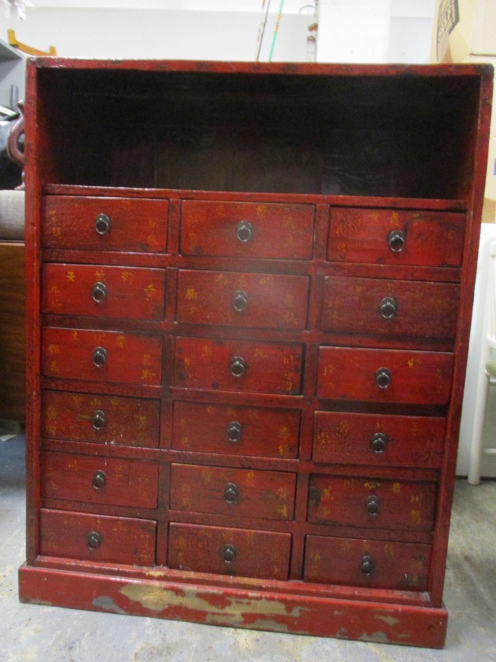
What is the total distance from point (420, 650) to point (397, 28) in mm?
3989

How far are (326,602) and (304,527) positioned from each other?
0.18 meters

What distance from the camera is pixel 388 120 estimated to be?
4.16 feet

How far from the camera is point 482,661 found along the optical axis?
3.33 feet

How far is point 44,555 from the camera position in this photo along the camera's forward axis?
1.14 metres

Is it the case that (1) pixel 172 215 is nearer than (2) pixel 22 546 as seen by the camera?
Yes

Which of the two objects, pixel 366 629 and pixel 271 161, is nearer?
pixel 366 629

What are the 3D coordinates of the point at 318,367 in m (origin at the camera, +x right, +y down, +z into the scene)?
(0.16, 0.09, 1.04)

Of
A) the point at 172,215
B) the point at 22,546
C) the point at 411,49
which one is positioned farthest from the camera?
the point at 411,49

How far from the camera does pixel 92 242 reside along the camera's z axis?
1053 mm

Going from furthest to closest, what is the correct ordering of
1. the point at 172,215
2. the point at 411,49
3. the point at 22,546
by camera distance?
the point at 411,49 > the point at 22,546 > the point at 172,215

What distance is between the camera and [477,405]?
70.5 inches

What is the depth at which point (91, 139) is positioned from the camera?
4.31 feet

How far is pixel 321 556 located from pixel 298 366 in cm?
47

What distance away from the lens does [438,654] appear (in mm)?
1029

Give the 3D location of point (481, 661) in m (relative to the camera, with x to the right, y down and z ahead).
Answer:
(0.53, 0.75, 1.01)

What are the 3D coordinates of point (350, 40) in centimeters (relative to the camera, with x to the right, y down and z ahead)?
(67, -191, 293)

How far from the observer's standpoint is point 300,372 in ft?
3.43

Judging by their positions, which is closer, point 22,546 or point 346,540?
point 346,540

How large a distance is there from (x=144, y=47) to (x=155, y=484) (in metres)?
3.84

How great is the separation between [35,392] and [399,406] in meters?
0.88

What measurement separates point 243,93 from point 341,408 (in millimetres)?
826

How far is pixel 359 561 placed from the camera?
1.08 metres
